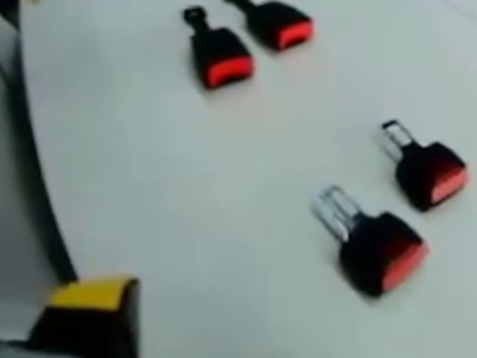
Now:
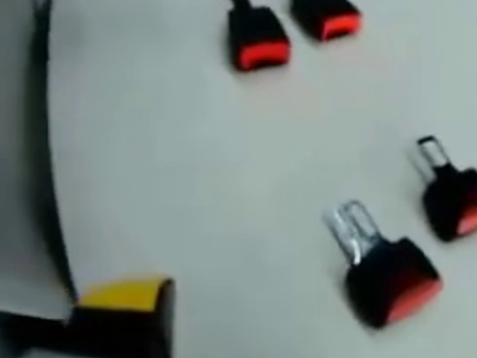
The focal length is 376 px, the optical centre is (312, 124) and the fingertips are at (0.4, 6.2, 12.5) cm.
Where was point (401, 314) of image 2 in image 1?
[395, 281]
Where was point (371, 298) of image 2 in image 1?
[364, 270]
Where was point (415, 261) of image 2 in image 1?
[399, 231]
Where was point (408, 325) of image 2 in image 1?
[402, 290]
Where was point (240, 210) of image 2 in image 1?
[229, 211]
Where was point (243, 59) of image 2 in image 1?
[210, 77]
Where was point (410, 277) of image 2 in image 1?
[397, 246]
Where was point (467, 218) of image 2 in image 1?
[439, 186]
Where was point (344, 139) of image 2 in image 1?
[314, 135]
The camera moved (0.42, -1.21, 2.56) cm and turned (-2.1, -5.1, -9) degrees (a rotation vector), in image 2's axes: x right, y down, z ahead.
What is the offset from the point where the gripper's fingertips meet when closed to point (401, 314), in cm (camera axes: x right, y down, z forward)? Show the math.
In image 1: (395, 281)
Lens distortion: too large to triangulate
Depth by eye ≈ 20.6 cm
Right of the camera ≈ 5.5 cm
Down from the camera ≈ 11.7 cm
Offset = (right, down, depth) − fingertips = (5.5, 11.7, 20.6) − (0.4, 6.2, 12.5) = (5.1, 5.5, 8.1) cm
Would the fingertips close on that exact spot? no
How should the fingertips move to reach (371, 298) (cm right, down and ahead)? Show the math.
In image 1: (364, 270)
Lens distortion: too large to triangulate
Depth by eye ≈ 21.1 cm
Right of the camera ≈ 3.6 cm
Down from the camera ≈ 10.7 cm
Offset = (right, down, depth) − fingertips = (3.6, 10.7, 21.1) − (0.4, 6.2, 12.5) = (3.2, 4.5, 8.6) cm
Would the fingertips close on that exact spot? no
